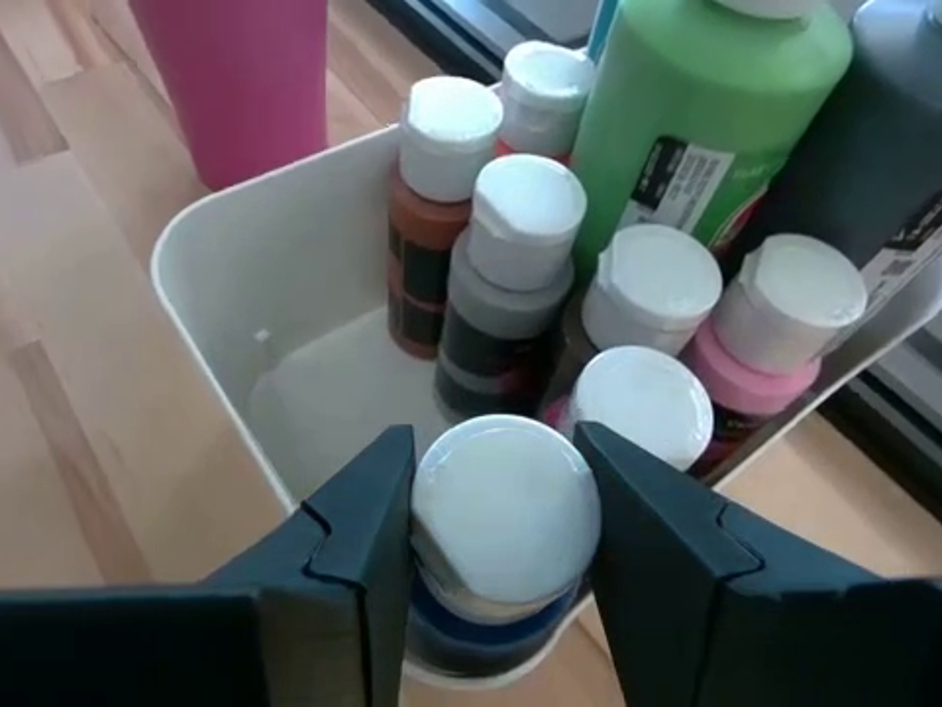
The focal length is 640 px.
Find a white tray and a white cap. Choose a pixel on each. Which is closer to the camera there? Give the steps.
White tray: at (269, 254), depth ≈ 19.5 cm
White cap: at (793, 301), depth ≈ 14.0 cm
Compare the depths: 14.0 < 19.5
Answer: white cap
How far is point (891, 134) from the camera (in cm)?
13.1
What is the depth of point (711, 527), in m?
0.071
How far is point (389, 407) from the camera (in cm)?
23.1
